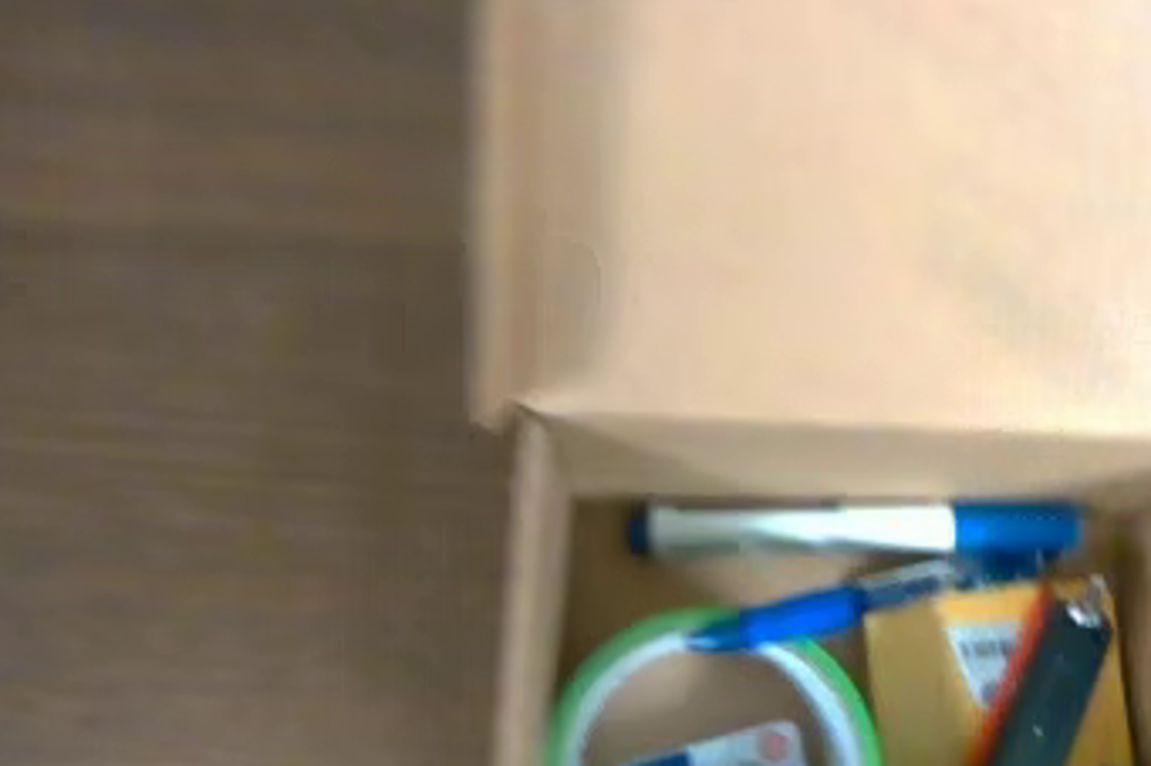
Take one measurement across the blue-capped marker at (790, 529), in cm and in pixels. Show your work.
True size ≈ 14.1 cm
Edge pixels: (629, 529), (1081, 529)
Apparent size = 1081 - 629 = 452 px
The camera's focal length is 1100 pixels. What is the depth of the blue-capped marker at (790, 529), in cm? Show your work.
Distance = focal length × true size / apparent size = 1100 × 14.1 / 452 = 34.3 cm
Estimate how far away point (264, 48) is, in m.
0.389
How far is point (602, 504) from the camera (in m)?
0.359
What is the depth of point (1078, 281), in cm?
25.7
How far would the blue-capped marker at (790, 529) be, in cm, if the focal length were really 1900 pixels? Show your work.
Distance = focal length × true size / apparent size = 1900 × 14.1 / 452 = 59.3 cm
